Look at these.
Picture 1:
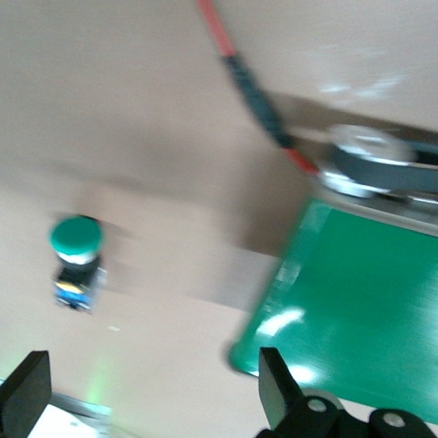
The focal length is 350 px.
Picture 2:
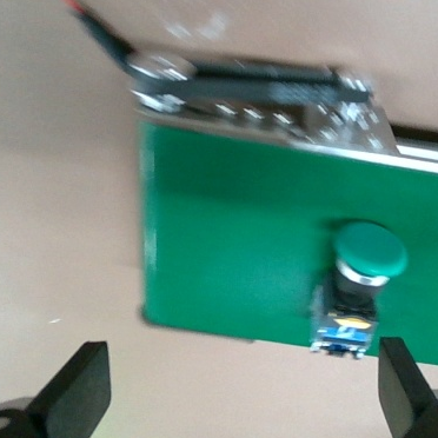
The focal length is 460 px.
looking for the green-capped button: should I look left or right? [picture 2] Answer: Right.
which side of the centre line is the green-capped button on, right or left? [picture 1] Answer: Left.
